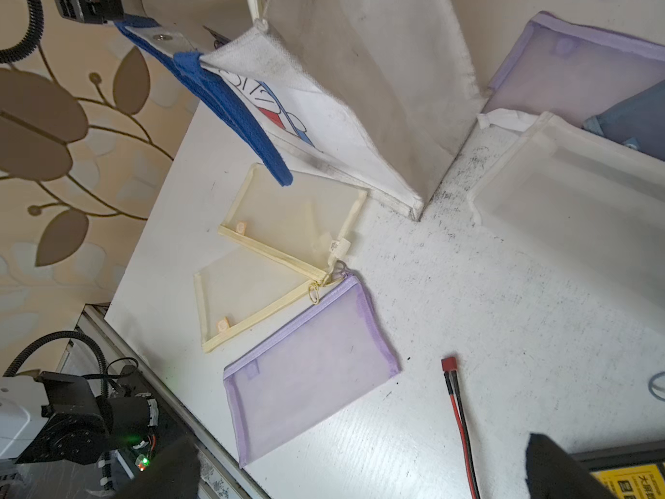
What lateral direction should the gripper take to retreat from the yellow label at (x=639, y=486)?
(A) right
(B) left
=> (B)
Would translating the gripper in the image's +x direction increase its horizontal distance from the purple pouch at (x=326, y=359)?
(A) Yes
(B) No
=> (A)
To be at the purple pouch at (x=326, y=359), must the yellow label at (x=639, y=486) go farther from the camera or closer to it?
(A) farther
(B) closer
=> (A)
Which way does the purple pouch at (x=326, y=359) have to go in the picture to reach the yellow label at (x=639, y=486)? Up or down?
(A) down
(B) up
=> (A)
